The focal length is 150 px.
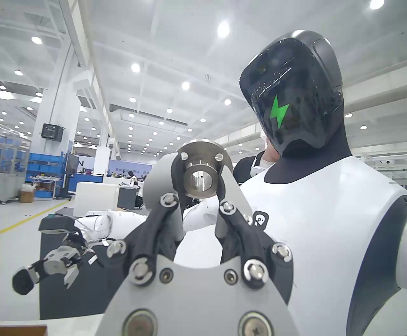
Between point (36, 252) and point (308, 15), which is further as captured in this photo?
point (308, 15)

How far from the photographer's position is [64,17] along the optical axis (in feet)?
10.632

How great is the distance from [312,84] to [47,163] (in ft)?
21.176

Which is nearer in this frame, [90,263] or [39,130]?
[90,263]

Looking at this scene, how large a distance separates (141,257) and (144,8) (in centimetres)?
551.4

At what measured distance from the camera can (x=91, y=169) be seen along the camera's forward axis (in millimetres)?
7002

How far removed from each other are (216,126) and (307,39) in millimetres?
8459

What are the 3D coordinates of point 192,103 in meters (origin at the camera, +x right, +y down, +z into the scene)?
(-0.222, -3.023, 6.843)

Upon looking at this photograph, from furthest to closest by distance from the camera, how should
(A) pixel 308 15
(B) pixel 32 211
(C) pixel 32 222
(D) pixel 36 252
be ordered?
1. (B) pixel 32 211
2. (A) pixel 308 15
3. (C) pixel 32 222
4. (D) pixel 36 252

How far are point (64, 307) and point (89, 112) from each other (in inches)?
322.49

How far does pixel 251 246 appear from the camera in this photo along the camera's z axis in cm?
6.9

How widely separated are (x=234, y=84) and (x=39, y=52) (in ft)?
21.317

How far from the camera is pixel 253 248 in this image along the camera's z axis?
2.70 inches

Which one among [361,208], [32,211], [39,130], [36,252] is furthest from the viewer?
[39,130]

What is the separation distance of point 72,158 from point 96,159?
2.062 metres

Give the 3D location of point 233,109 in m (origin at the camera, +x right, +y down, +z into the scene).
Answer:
(1.670, -2.840, 7.062)

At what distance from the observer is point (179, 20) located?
3732 millimetres

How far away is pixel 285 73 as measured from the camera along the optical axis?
264 mm

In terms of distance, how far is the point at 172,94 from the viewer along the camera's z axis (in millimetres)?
6400

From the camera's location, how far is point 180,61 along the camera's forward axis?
4.856 metres

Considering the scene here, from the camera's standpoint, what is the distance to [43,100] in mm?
4228

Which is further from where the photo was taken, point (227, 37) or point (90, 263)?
point (227, 37)

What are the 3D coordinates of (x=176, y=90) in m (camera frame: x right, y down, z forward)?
(-0.867, -3.236, 6.173)
